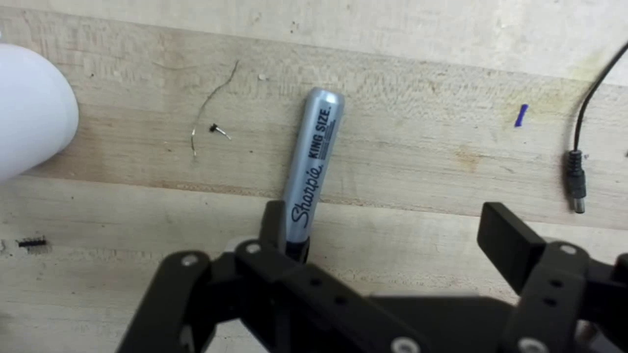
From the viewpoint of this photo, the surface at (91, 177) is 9in away.
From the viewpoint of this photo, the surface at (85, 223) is 9in away.
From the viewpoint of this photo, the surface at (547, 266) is 4in away.
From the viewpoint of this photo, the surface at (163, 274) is 4in away.
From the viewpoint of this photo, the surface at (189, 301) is 4in away.
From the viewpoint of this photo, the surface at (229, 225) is 9in away.
